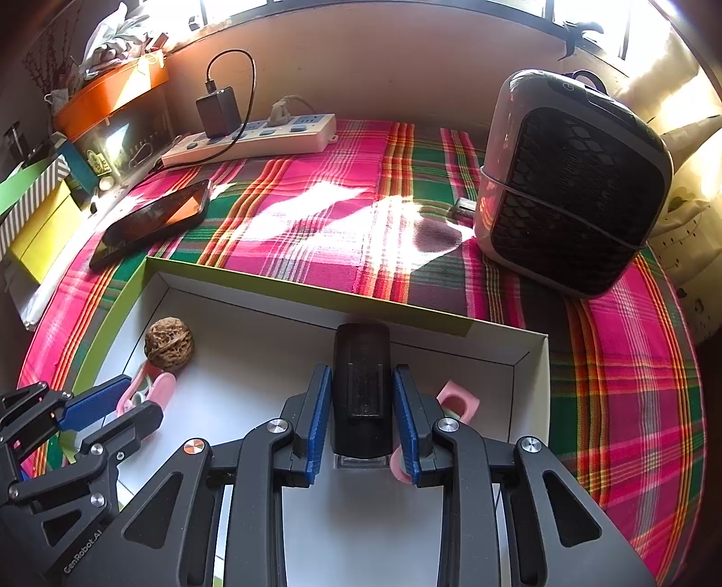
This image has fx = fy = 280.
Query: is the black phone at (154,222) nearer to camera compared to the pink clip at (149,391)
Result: No.
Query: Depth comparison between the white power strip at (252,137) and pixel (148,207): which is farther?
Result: The white power strip at (252,137).
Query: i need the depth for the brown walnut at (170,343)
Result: 12.4 cm.
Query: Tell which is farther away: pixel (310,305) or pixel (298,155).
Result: Pixel (298,155).
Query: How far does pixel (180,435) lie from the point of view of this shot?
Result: 11.7 cm.
